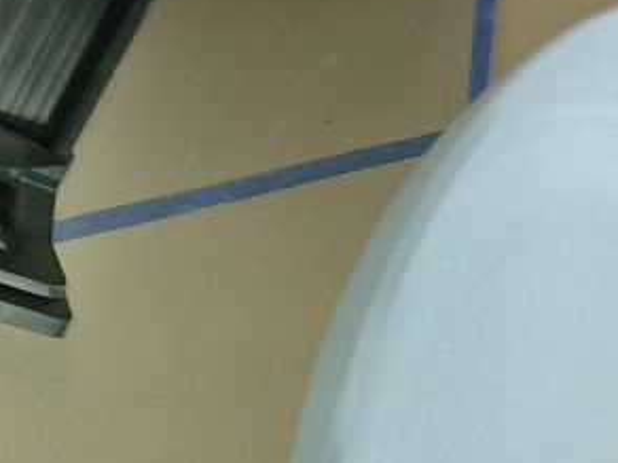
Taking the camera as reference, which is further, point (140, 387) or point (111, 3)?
point (140, 387)

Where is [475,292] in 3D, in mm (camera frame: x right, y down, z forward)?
(30, 11, 185)

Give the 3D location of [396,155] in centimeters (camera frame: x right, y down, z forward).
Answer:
(3.7, -3.3, 43.0)

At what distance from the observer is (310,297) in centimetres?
44.4

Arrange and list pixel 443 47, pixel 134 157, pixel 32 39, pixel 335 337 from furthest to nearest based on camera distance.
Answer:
pixel 443 47, pixel 134 157, pixel 32 39, pixel 335 337

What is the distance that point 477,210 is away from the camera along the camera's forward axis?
0.584 feet

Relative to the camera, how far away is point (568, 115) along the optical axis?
18.3 centimetres

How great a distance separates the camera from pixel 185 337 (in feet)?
1.382

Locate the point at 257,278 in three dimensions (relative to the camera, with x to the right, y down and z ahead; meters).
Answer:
(-0.023, 0.020, 0.425)

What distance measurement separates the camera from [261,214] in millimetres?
411

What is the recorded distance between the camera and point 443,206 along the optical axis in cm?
16.0

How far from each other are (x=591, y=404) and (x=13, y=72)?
216 millimetres

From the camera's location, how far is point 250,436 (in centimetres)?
46.5

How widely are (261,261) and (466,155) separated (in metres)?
0.264

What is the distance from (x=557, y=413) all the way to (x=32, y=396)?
255 mm

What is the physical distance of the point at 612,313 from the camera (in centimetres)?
21.1

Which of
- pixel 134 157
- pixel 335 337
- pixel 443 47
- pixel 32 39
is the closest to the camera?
pixel 335 337

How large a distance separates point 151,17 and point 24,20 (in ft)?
0.159

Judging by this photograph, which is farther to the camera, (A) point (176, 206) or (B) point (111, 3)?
(A) point (176, 206)

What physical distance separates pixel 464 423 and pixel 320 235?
0.802 feet

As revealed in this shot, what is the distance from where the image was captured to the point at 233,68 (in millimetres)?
375

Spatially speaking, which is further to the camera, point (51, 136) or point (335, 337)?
point (51, 136)

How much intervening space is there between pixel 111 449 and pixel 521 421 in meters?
0.270
